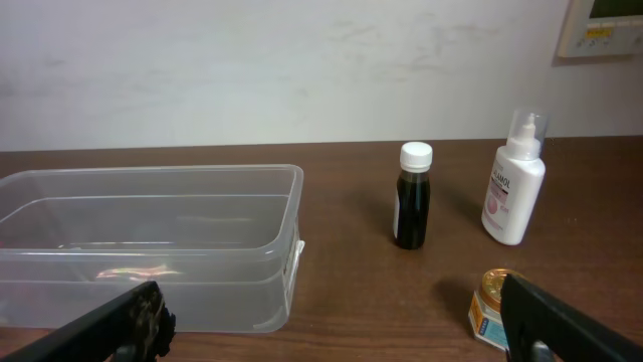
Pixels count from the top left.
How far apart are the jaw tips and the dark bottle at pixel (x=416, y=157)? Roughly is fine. Roughly 0.24 m
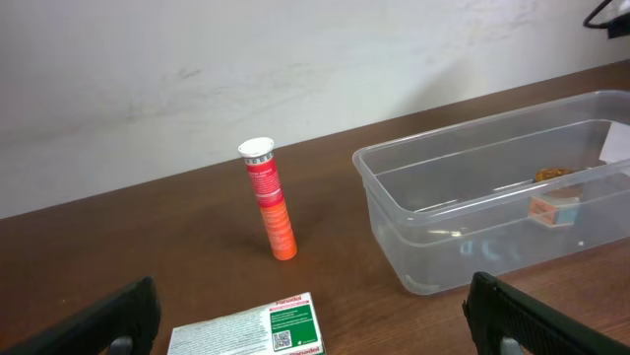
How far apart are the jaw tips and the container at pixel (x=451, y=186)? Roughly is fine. Roughly 0.33 m
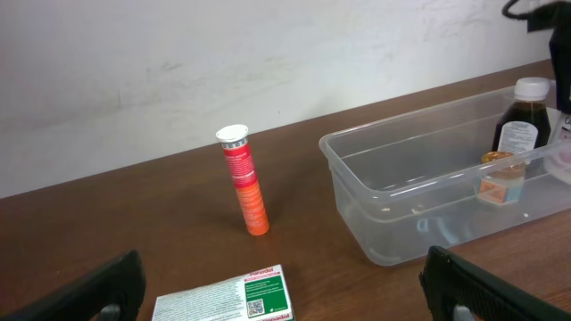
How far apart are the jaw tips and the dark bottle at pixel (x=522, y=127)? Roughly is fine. Roughly 0.39 m
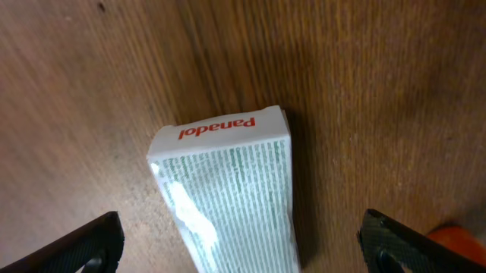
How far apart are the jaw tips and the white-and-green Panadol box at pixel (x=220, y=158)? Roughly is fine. Roughly 0.03 m
